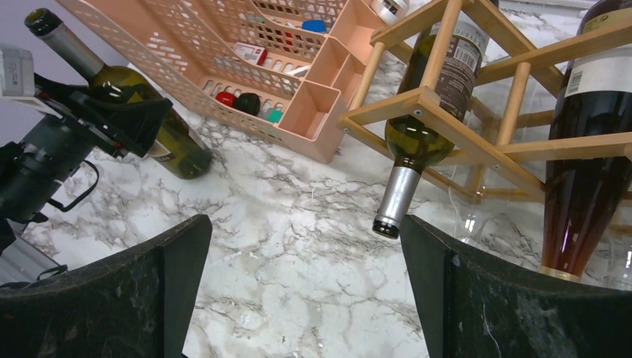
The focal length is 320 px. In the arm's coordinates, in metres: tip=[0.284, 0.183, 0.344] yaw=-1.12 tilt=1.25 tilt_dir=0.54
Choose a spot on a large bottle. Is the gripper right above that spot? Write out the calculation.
Large bottle: at (117, 85)
Going straight down, the gripper lands at: (374, 277)
Gap right in the image ≈ -0.267 m
Gap up in the image ≈ 0.206 m
Image right, in the arm's axes = (cos(yaw), sin(yaw)) = (cos(-1.12), sin(-1.12)) = (0.436, -0.900)
Image up, in the arm's axes = (-sin(yaw), cos(yaw)) = (0.900, 0.436)
Move = gap right · image right + gap up · image up = -0.267 · (0.436, -0.900) + 0.206 · (0.900, 0.436) = (0.069, 0.330) m
Target = tip + move = (0.284, 0.183) + (0.069, 0.330) = (0.353, 0.513) m
Distance to move = √(0.069² + 0.330²) = 0.337 m
Lined up (within 0.02 m)? 0.337 ≥ 0.02, so no
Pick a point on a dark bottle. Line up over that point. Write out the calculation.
Dark bottle: at (586, 182)
Going straight down, the gripper lands at: (374, 277)
Gap right in the image ≈ 0.202 m
Gap up in the image ≈ 0.061 m
Image right, in the arm's axes = (cos(yaw), sin(yaw)) = (cos(-1.12), sin(-1.12)) = (0.436, -0.900)
Image up, in the arm's axes = (-sin(yaw), cos(yaw)) = (0.900, 0.436)
Move = gap right · image right + gap up · image up = 0.202 · (0.436, -0.900) + 0.061 · (0.900, 0.436) = (0.143, -0.155) m
Target = tip + move = (0.284, 0.183) + (0.143, -0.155) = (0.427, 0.028) m
Distance to move = √(0.143² + (-0.155)²) = 0.211 m
Lined up before moving (within 0.02 m)? 0.211 ≥ 0.02, so no
